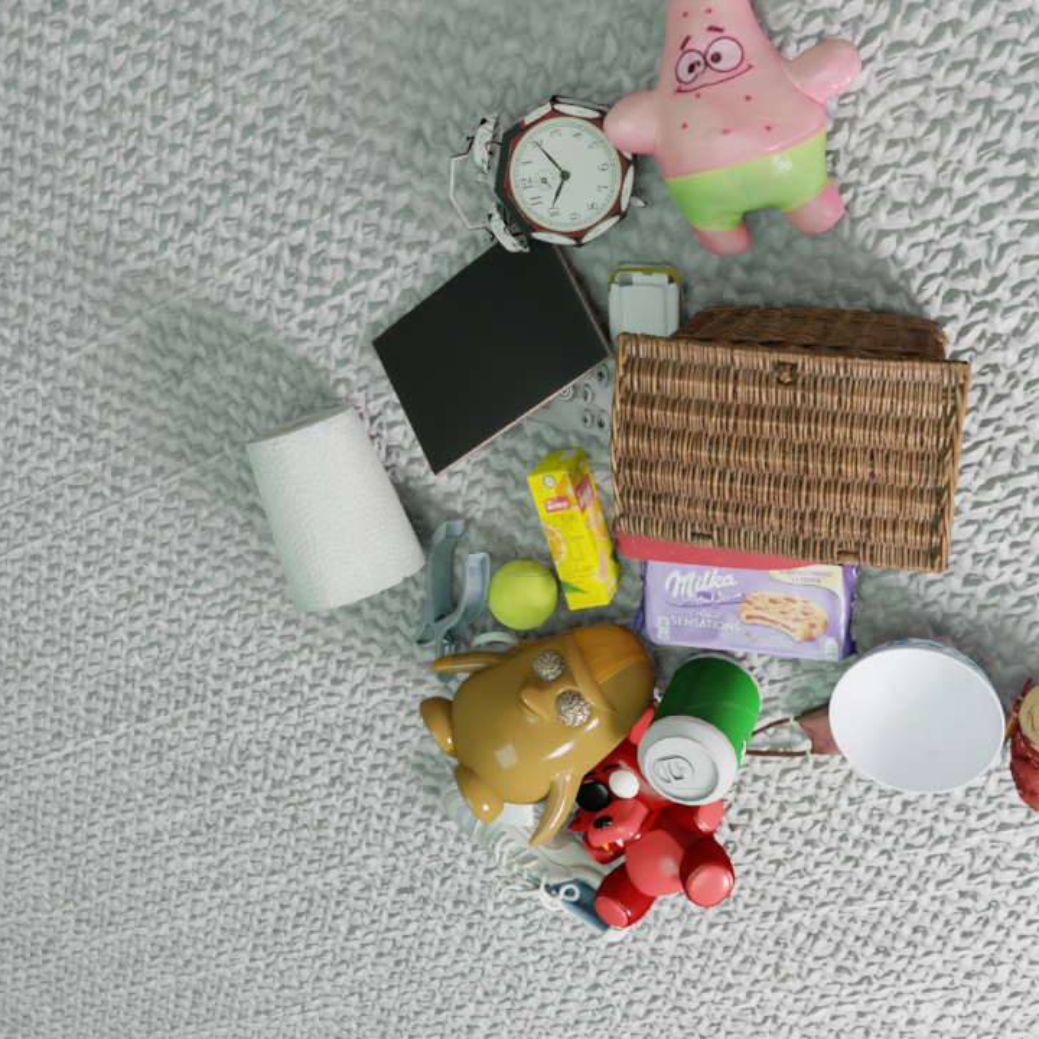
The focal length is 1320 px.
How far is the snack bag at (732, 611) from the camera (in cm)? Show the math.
Edge pixels: (638, 607), (851, 616)
True span ≈ 18.7 cm
Apparent span = √((851 - 638)² + (616 - 607)²) = 213 px
Depth = focal length × true span / apparent span = 1320 × 18.7 / 213 = 115.9 cm
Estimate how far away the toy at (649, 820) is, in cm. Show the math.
Edge pixels: (632, 731), (673, 894)
True span ≈ 16.3 cm
Apparent span = √((673 - 632)² + (894 - 731)²) = 168 px
Depth = focal length × true span / apparent span = 1320 × 16.3 / 168 = 128.1 cm
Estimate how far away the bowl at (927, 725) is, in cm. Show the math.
Edge pixels: (829, 716), (1005, 716)
True span ≈ 15.3 cm
Apparent span = 1005 - 829 = 176 px
Depth = focal length × true span / apparent span = 1320 × 15.3 / 176 = 114.8 cm
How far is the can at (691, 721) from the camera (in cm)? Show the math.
Edge pixels: (734, 661), (665, 798)
True span ≈ 13.8 cm
Apparent span = √((734 - 665)² + (798 - 661)²) = 153 px
Depth = focal length × true span / apparent span = 1320 × 13.8 / 153 = 119.1 cm
